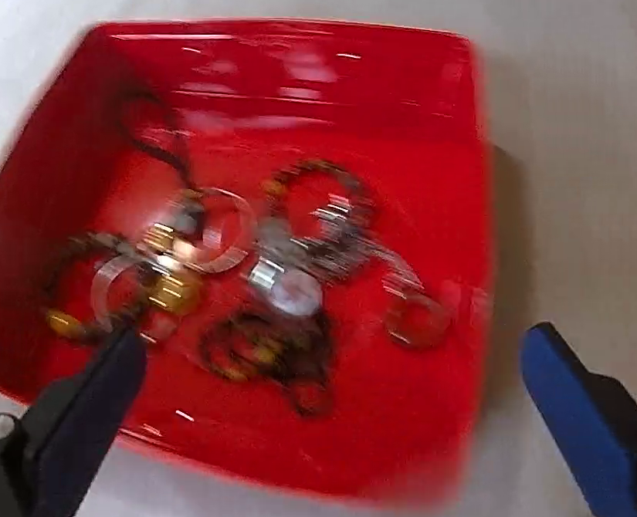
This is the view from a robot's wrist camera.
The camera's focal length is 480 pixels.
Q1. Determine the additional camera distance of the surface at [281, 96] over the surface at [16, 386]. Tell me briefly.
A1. Close to 0.07 m.

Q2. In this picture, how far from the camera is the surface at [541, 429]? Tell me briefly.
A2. Somewhere near 0.20 m.

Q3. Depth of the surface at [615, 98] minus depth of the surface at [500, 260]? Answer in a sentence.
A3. Depth difference is 0.05 m.

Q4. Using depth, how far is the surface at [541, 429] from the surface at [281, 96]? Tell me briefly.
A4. ~0.25 m

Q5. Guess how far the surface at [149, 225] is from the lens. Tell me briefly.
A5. 0.27 m, roughly.

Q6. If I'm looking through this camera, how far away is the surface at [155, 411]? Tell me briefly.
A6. About 0.22 m.

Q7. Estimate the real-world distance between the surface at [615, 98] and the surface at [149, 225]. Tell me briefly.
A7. Best guess: 0.34 m.

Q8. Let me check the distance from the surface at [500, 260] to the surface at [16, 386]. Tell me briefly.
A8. roughly 0.28 m

